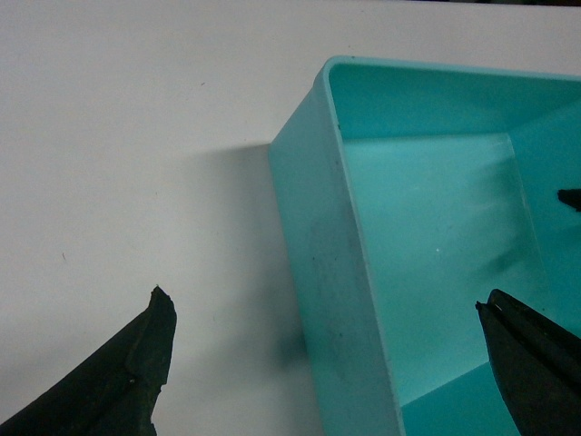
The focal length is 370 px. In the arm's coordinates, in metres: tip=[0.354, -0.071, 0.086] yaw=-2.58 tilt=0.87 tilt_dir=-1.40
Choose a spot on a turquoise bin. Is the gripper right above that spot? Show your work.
Turquoise bin: pixel (418, 173)
Going straight down, the gripper lands at: (219, 317)
Offset right in the picture ≈ 0.178 m
Offset up in the picture ≈ 0.125 m
Picture right, in the arm's axes = (cos(yaw), sin(yaw)) = (cos(-2.58), sin(-2.58)) = (-0.846, -0.533)
Picture up, in the arm's axes = (-sin(yaw), cos(yaw)) = (0.533, -0.846)
Move = offset right × picture right + offset up × picture up = 0.178 × (-0.846, -0.533) + 0.125 × (0.533, -0.846) = (-0.084, -0.201) m
Target = tip + move = (0.354, -0.071) + (-0.084, -0.201) = (0.270, -0.272) m
Length of the move = √((-0.084)² + (-0.201)²) = 0.218 m
Lined up (within 0.02 m)? 0.218 ≥ 0.02, so no
